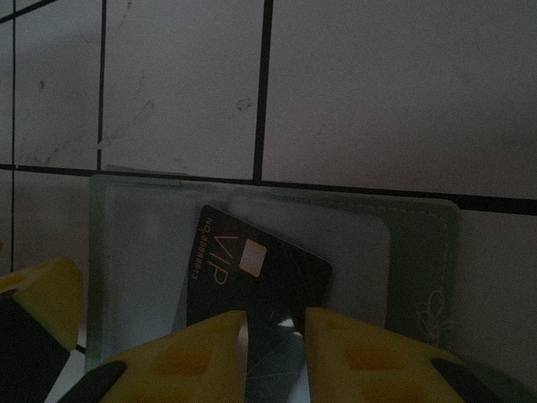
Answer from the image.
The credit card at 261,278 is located 2.2 cm from the end effector's fingertips.
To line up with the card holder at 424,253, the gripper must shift right.
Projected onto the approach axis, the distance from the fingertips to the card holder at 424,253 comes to 0.9 cm.
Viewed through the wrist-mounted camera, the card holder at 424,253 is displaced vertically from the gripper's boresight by 1.9 cm up.
